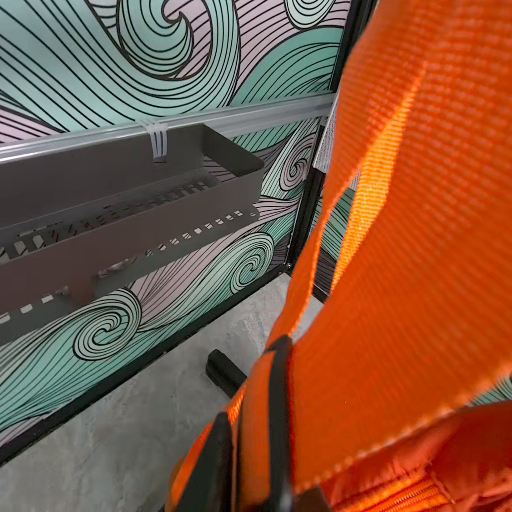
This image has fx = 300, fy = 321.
Prompt: The orange strap is on the left or the right of the end effector?
Response: right

Prompt: In the image seen by the wrist camera, must the arm shift upward or downward to aim at the orange strap?
Response: up

Prompt: Camera-to-orange strap range? In centimeters, please.
Response: 5.0 cm

